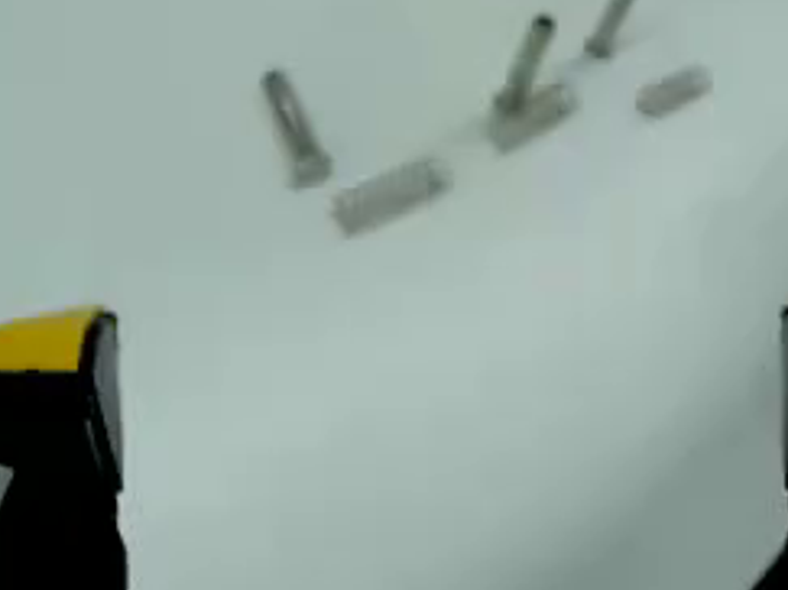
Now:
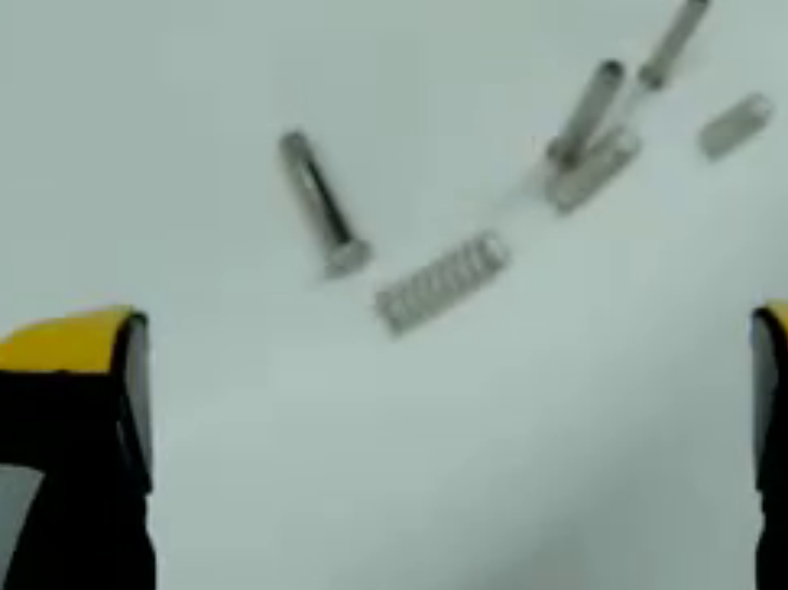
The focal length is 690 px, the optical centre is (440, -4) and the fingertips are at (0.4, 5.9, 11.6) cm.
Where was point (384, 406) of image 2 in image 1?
[334, 300]
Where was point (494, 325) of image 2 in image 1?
[437, 237]
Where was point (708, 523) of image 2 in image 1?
[637, 433]
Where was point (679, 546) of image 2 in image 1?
[611, 454]
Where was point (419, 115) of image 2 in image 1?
[382, 64]
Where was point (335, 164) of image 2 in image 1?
[307, 96]
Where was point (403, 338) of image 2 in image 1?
[355, 238]
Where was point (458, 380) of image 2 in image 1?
[400, 277]
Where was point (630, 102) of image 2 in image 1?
[573, 64]
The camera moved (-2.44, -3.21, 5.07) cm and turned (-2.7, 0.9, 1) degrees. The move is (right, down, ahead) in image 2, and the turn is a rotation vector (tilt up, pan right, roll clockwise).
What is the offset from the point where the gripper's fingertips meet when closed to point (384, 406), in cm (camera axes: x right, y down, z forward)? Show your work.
Match in image 1: (334, 300)
Lens distortion: too large to triangulate
Depth ≈ 19.7 cm
Right of the camera ≈ -1.9 cm
Down from the camera ≈ 13.4 cm
From the fingertips = (right, down, depth) - fingertips = (-1.9, 13.4, 19.7) - (0.4, 5.9, 11.6) = (-2.3, 7.5, 8.1) cm
Between the fingers? no
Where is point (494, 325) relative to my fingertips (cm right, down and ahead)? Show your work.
Match in image 1: (437, 237)
Lens distortion: too large to triangulate
Depth ≈ 22.8 cm
Right of the camera ≈ 1.9 cm
Down from the camera ≈ 11.9 cm
From the fingertips = (right, down, depth) - fingertips = (1.9, 11.9, 22.8) - (0.4, 5.9, 11.6) = (1.5, 6.0, 11.2) cm
Between the fingers? no
